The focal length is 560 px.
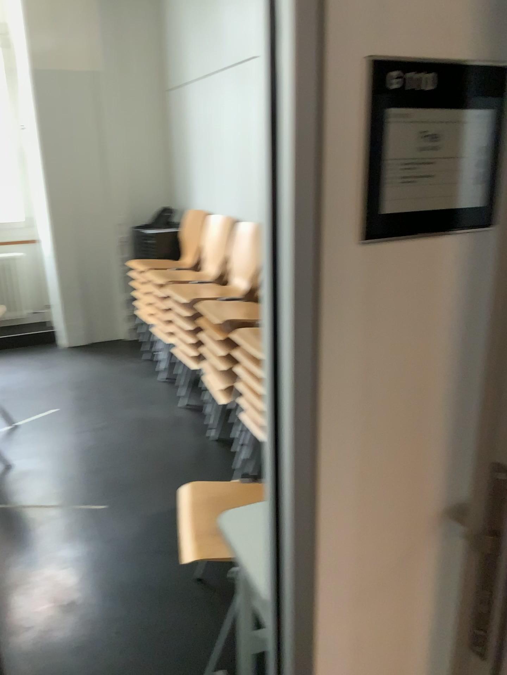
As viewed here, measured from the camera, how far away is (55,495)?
2.79m

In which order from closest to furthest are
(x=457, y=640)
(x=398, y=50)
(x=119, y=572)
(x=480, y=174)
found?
(x=398, y=50)
(x=480, y=174)
(x=457, y=640)
(x=119, y=572)

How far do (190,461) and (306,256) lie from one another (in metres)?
2.14

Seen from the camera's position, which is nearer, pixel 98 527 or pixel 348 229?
pixel 348 229

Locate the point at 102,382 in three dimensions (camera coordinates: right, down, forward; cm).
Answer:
(-61, 21, 231)

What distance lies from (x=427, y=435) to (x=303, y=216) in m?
0.39

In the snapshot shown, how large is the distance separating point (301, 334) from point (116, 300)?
1734 mm

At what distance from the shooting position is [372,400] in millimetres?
799

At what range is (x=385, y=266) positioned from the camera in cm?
75

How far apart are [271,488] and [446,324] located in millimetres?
680

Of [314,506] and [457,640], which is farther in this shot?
[457,640]

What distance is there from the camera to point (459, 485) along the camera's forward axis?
2.93ft

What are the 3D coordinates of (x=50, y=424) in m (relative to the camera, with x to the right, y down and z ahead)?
(-0.87, 0.41, 2.41)

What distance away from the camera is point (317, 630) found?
864mm

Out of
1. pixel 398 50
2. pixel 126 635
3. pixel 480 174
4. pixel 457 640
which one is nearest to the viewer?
pixel 398 50

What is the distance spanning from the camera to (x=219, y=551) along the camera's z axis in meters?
1.89

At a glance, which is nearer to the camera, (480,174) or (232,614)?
(480,174)

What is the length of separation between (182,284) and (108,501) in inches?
47.2

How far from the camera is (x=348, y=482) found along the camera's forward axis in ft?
2.71

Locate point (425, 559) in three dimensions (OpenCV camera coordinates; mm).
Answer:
(281, 373, 916)

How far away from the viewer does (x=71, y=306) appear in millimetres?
2180

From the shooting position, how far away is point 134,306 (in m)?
2.33

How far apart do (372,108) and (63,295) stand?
5.57 feet
